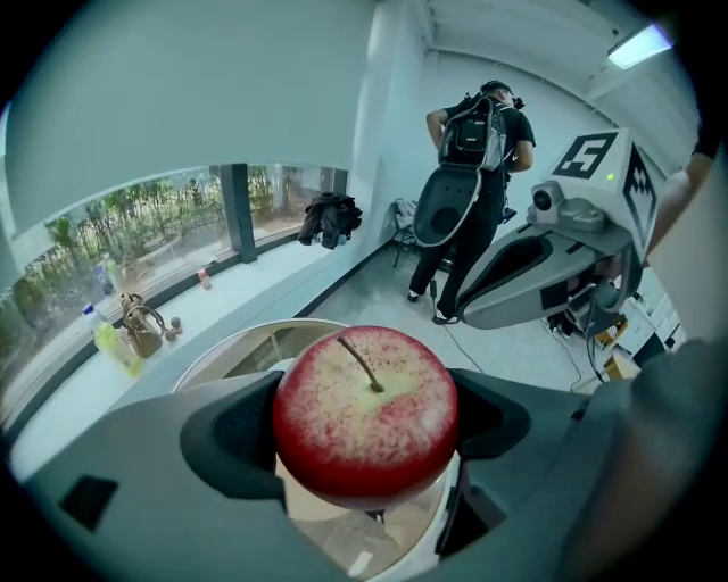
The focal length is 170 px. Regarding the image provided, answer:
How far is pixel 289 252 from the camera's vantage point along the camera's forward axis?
103.6 centimetres

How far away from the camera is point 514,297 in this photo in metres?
0.09

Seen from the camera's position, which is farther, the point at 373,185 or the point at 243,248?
the point at 373,185

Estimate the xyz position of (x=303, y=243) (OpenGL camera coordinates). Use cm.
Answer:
(-43.8, 33.1, -117.1)

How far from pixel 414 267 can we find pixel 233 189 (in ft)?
6.33

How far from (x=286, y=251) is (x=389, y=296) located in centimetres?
93.9

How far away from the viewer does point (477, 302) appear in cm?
11.0

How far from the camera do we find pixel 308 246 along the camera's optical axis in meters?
1.16

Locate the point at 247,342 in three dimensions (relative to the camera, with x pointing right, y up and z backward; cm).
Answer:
(-33.7, -15.3, -42.9)

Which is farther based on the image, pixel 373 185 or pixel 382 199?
pixel 382 199

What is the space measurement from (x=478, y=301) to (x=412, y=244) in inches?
101.88

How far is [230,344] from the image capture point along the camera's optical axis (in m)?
0.40

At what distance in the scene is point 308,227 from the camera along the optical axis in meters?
1.17

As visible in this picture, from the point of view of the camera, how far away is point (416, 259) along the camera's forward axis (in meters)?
2.29

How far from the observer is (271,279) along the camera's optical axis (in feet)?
2.60

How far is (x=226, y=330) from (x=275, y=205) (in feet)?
2.92

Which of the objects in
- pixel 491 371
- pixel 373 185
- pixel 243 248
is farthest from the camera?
pixel 373 185
